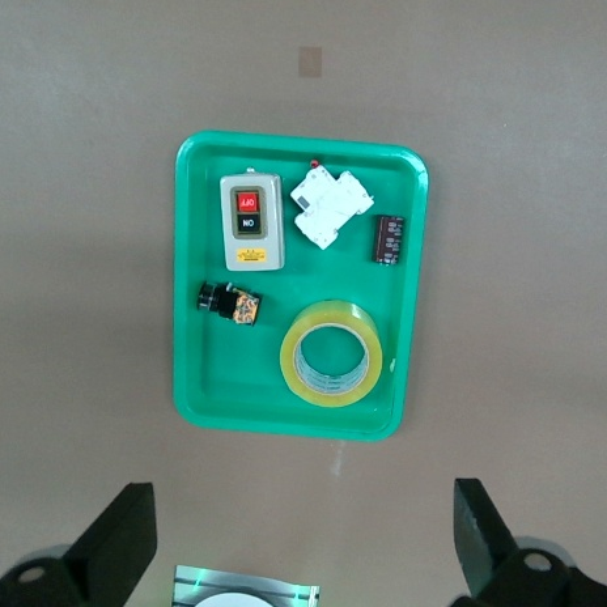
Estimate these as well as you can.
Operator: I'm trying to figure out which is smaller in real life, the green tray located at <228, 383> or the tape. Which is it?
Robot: the tape
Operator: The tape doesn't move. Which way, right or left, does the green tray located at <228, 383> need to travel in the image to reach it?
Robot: right
